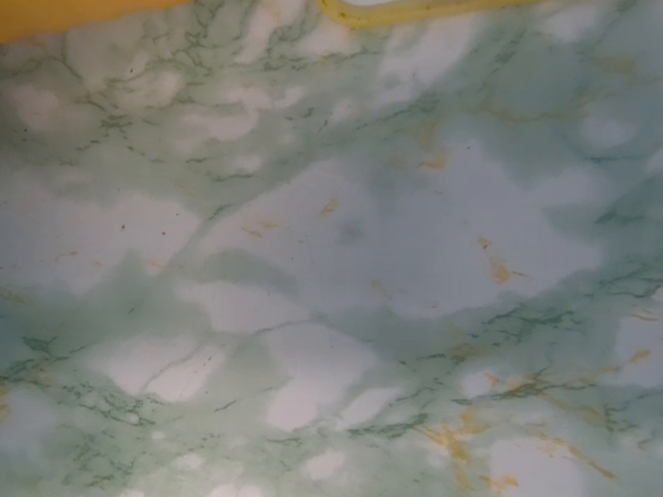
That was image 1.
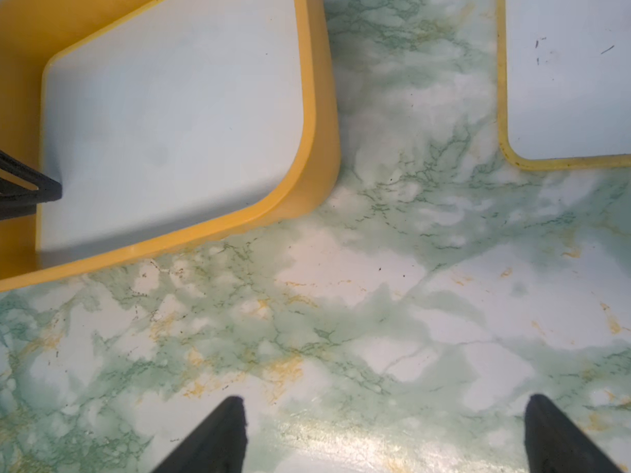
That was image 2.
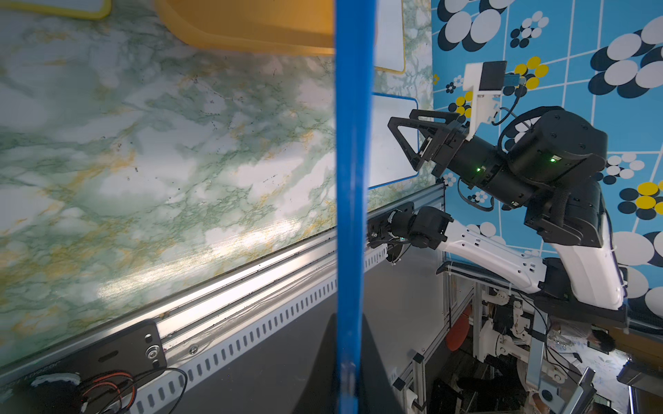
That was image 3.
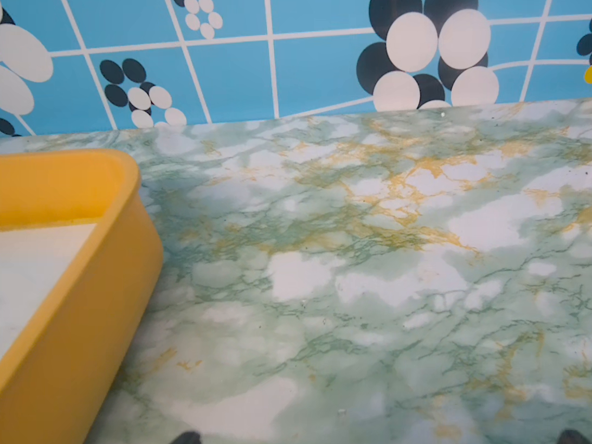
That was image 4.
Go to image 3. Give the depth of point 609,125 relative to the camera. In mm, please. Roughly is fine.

Point 609,125 has a depth from the camera of 530 millimetres.

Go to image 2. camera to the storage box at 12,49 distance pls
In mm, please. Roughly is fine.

The distance between the lens and the storage box at 12,49 is 377 millimetres.

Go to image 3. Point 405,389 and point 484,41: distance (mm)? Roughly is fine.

The real-world distance between point 405,389 and point 484,41 is approximately 1013 millimetres.

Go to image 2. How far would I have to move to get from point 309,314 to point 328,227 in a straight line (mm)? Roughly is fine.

The 3D distance between point 309,314 and point 328,227 comes to 59 millimetres.

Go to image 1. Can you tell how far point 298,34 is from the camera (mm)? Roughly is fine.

Seen from the camera, point 298,34 lies at a depth of 204 millimetres.

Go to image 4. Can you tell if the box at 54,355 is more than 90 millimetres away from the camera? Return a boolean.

True

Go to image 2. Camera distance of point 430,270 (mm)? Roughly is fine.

Point 430,270 sits 217 millimetres from the camera.

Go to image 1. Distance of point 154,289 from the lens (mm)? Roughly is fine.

The z-distance from the camera to point 154,289 is 192 millimetres.

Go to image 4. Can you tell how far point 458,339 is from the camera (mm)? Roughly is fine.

Point 458,339 lies at roughly 184 millimetres from the camera.

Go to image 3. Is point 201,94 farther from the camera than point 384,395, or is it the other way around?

In terms of distance to the camera, between point 201,94 and point 384,395 the larger belongs to point 201,94.

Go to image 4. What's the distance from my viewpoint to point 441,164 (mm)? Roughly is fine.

The distance from the camera to point 441,164 is 301 millimetres.

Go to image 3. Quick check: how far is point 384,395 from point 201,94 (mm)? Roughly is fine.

The direct distance between point 384,395 and point 201,94 works out to 374 millimetres.

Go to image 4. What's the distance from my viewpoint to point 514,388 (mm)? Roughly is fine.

The distance between the lens and point 514,388 is 159 millimetres.

